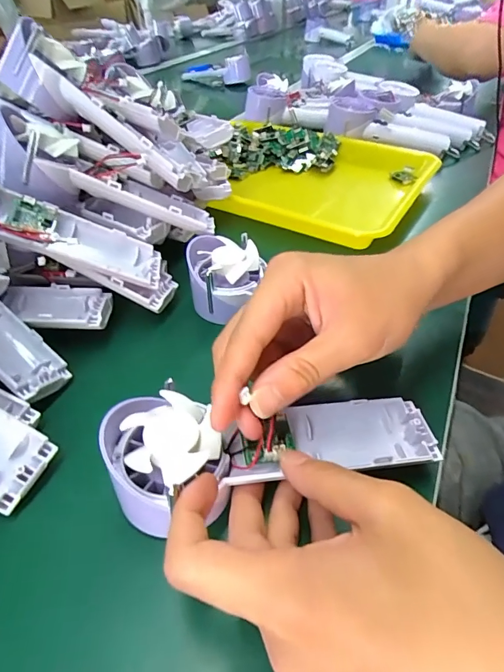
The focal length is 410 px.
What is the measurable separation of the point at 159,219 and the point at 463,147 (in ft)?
1.64

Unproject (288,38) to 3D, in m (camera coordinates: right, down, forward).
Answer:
(0.135, -1.082, 1.491)

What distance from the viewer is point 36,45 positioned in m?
0.31

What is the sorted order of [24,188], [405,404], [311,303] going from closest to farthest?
[311,303], [405,404], [24,188]

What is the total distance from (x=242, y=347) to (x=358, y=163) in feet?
1.49

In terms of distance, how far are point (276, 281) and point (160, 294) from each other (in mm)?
146

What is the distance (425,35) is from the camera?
0.83 meters

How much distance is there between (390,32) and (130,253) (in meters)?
1.29

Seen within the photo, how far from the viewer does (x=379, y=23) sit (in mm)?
1196

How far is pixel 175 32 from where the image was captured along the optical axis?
1283 millimetres

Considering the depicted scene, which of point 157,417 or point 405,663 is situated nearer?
point 405,663

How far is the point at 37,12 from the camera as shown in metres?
1.94

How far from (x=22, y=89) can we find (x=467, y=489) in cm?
46.1

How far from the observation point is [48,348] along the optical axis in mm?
285

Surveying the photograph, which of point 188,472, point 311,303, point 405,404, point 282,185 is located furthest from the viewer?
point 282,185

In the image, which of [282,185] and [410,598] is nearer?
[410,598]

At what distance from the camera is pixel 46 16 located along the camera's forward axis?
6.545 feet

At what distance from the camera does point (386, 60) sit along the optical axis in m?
1.27

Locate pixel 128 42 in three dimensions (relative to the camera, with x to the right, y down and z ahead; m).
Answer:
(-0.301, -0.716, 0.999)

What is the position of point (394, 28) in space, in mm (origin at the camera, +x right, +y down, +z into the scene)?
(416, -900, 1199)

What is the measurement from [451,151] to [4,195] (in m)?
0.56

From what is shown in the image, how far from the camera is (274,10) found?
1432mm
